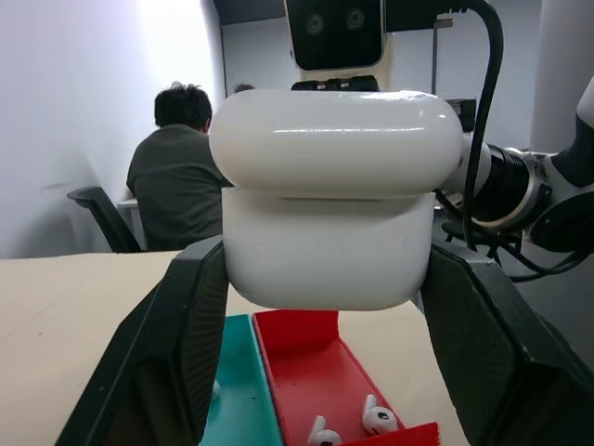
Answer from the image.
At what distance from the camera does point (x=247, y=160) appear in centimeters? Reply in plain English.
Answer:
Point (x=247, y=160) has a depth from the camera of 8 cm.
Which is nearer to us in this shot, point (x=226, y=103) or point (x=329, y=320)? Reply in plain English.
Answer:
Of point (x=226, y=103) and point (x=329, y=320), the camera is closer to point (x=226, y=103).
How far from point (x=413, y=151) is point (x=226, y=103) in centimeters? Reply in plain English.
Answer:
The estimated distance from point (x=413, y=151) to point (x=226, y=103) is 4 cm.
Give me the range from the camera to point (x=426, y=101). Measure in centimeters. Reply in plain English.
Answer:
The camera is separated from point (x=426, y=101) by 8 cm.
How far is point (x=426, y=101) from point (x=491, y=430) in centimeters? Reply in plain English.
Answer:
In the real scene, point (x=426, y=101) and point (x=491, y=430) are separated by 6 cm, point to point.
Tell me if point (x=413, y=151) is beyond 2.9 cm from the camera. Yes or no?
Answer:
yes
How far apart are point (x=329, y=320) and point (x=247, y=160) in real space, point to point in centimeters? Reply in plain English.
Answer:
Taking depth into account, point (x=329, y=320) and point (x=247, y=160) are 28 cm apart.
